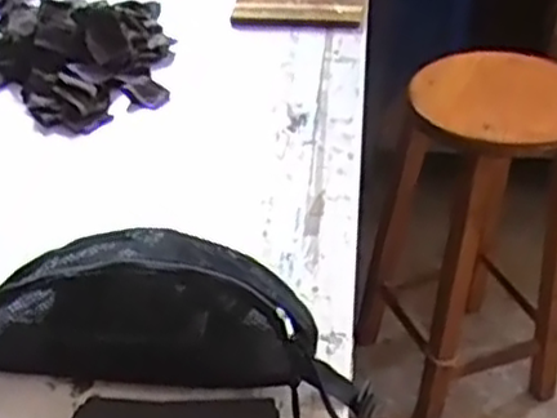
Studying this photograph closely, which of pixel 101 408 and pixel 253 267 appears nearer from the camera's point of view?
pixel 101 408

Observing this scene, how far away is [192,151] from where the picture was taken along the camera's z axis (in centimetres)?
95.8

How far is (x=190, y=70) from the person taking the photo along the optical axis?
1092 millimetres

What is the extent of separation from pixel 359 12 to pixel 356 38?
0.249 feet

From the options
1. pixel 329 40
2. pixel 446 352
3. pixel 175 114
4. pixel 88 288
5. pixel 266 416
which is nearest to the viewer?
pixel 266 416

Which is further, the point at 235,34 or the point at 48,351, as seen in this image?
the point at 235,34

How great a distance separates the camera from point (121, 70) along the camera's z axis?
3.562 feet

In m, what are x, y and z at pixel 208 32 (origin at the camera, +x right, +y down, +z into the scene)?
(-0.096, -0.239, 1.182)

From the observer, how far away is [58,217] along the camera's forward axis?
86.3cm

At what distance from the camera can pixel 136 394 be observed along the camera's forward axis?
66.3 cm

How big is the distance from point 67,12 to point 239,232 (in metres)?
0.43

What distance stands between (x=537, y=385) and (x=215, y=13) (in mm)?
935

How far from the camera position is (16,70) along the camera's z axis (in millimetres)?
1051

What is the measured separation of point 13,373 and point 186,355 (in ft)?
0.48

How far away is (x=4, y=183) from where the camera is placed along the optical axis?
0.91 m

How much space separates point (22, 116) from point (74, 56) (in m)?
0.11

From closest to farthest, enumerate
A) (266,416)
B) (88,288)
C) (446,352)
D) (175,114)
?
(266,416) → (88,288) → (175,114) → (446,352)

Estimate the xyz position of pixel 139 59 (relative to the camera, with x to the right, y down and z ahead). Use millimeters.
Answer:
(-178, -190, 1105)

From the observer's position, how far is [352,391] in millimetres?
677

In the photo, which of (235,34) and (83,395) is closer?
(83,395)

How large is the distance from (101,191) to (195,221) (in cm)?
10.9

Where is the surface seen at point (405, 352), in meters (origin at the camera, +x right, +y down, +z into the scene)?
(0.256, 0.290, 1.719)

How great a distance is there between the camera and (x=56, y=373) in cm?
70.9
